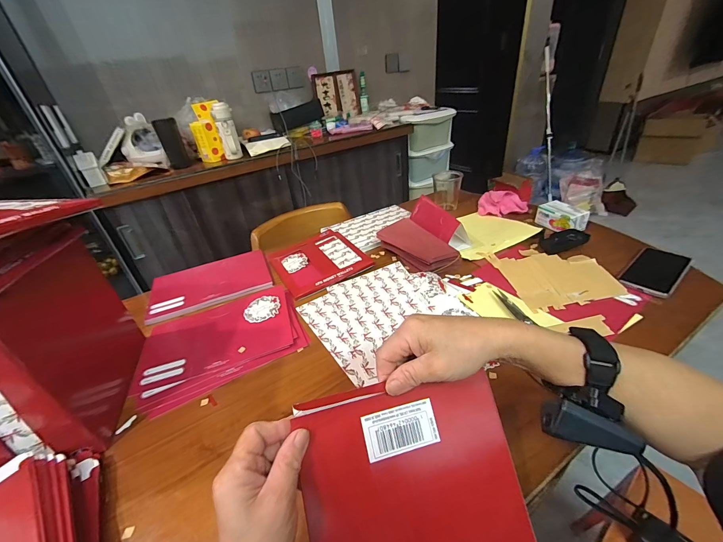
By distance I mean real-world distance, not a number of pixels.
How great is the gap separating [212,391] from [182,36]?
4.809 feet

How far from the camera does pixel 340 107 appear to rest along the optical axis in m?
1.592

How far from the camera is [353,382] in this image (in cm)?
47.3

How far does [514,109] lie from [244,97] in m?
1.723

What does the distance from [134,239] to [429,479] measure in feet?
4.390

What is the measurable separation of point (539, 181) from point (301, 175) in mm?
1707

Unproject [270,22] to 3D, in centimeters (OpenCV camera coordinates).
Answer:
(-39.0, -106.9, 135.8)

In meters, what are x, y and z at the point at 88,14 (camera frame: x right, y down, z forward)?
(-0.957, -0.897, 1.106)

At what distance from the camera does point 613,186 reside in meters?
1.942

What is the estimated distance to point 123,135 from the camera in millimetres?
1174

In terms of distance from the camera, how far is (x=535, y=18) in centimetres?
182.3

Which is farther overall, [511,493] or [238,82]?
[238,82]

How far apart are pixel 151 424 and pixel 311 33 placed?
63.89 inches

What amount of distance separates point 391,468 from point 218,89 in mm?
1637

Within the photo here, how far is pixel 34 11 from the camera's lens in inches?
40.31

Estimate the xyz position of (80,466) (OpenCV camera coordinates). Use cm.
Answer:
(-34.4, 24.0, 38.7)

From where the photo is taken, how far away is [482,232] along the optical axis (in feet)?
2.619

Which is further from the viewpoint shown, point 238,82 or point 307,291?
point 238,82

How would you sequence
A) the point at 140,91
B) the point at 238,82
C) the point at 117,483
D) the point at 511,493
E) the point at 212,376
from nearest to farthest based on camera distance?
1. the point at 511,493
2. the point at 117,483
3. the point at 212,376
4. the point at 140,91
5. the point at 238,82

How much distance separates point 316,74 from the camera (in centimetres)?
149.2

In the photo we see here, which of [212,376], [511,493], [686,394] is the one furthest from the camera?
[212,376]

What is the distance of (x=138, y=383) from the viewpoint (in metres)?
0.509

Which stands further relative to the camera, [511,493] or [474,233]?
[474,233]
